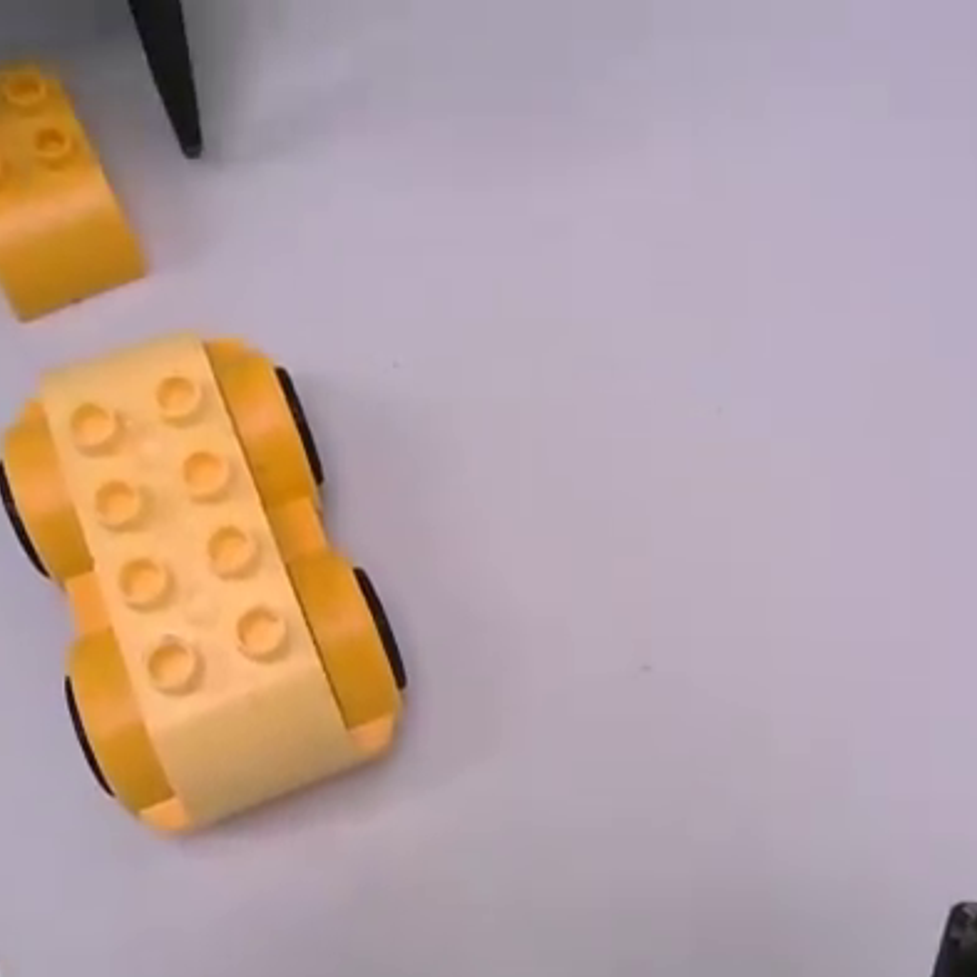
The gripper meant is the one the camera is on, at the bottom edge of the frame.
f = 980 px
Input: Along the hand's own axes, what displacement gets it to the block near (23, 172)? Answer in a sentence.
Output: Head 0.098 m left, 0.066 m up and 0.167 m forward.
